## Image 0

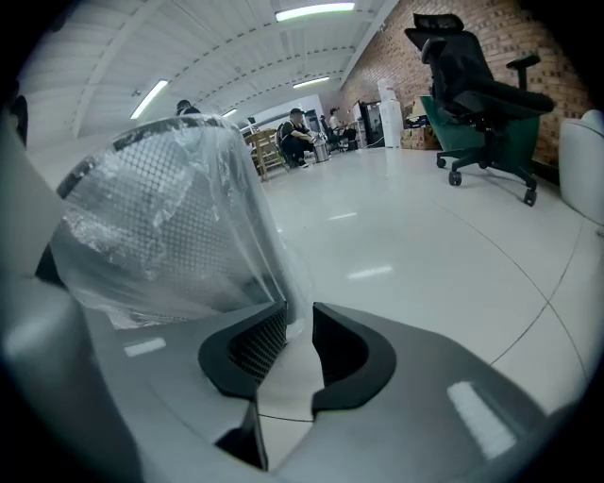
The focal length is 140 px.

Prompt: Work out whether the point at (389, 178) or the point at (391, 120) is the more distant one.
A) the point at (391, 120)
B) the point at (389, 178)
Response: A

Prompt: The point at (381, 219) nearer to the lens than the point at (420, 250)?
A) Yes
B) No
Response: B

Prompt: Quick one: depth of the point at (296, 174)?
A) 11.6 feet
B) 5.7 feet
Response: B

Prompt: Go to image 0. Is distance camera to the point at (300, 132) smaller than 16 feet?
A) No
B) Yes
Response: B

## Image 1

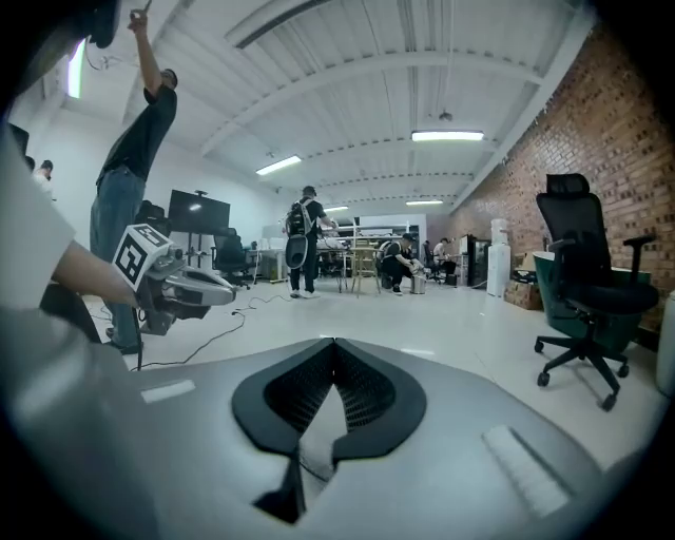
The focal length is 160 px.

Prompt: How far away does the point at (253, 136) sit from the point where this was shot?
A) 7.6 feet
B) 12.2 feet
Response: A

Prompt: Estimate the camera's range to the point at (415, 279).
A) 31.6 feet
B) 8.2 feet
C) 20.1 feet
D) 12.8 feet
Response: B

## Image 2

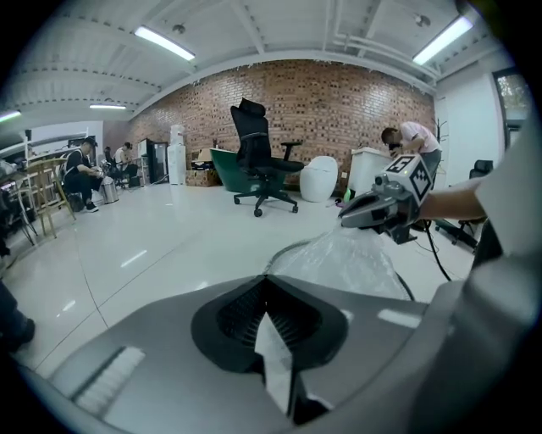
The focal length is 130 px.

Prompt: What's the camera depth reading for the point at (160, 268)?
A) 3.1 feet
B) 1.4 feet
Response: B

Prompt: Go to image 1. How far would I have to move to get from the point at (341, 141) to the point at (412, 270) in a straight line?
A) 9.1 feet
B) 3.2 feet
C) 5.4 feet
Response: A

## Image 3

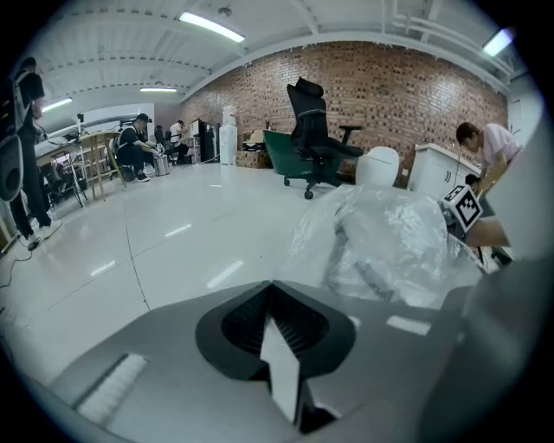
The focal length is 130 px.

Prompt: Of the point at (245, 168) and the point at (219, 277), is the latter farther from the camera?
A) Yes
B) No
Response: B

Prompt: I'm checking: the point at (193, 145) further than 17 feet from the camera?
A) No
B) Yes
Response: A

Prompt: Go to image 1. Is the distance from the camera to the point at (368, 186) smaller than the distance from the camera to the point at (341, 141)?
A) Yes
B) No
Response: B

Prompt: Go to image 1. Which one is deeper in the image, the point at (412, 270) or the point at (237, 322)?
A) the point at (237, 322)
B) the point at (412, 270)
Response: B

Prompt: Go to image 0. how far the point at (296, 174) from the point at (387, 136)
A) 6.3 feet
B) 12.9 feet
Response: A

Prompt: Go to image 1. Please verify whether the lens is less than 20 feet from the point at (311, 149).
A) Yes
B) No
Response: A

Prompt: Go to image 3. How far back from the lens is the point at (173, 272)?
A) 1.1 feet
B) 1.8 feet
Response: A

